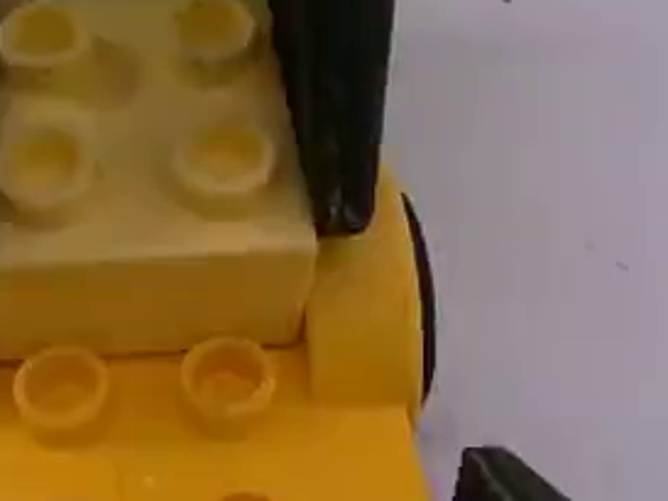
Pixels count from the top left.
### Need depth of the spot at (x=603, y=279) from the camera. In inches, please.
Its depth is about 5.4 in.

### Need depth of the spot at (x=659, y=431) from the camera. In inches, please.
Its depth is about 4.8 in.

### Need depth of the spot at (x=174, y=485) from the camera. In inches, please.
Its depth is about 3.6 in.

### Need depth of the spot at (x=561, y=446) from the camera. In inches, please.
Its depth is about 4.7 in.

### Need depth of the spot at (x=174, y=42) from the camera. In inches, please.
Its depth is about 3.9 in.

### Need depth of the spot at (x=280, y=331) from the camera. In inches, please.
Its depth is about 3.9 in.

